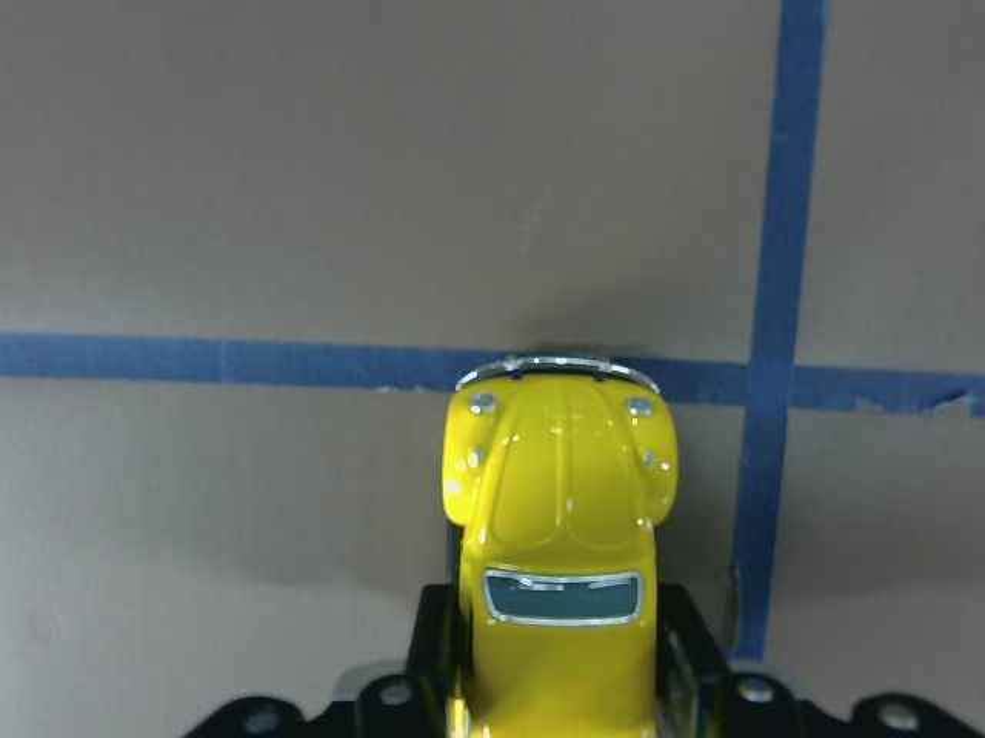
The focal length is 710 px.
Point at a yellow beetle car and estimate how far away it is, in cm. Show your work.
Location: (559, 468)
Endpoints: (460, 547), (654, 547)
Span in pixels = 654 - 460 = 194 px
Physical span ≈ 3.8 cm
Depth = focal length · physical span / span in pixels = 710 · 3.8 / 194 = 13.9 cm
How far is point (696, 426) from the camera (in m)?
0.167
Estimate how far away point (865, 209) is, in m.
0.158
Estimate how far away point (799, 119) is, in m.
0.156
